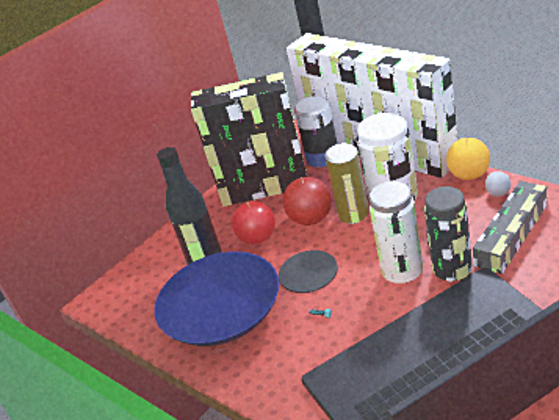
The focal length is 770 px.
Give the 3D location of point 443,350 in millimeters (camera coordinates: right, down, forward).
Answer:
(222, 189, 1030)

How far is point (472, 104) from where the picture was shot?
9.022 feet

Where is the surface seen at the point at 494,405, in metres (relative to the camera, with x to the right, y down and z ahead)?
(0.245, 0.223, 0.872)

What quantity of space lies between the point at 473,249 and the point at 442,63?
322 millimetres

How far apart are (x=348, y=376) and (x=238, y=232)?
353mm

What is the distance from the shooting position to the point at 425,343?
104.7 centimetres

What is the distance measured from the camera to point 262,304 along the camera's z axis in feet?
3.880

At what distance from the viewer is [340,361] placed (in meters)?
1.058

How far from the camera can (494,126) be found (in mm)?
2610

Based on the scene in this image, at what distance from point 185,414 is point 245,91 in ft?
2.931

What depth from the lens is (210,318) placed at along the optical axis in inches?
46.97

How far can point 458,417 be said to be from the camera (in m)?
0.834

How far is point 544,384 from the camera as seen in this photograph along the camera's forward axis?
92.3cm

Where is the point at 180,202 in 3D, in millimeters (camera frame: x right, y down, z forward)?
(-149, -11, 1189)

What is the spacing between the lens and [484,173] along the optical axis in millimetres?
1311
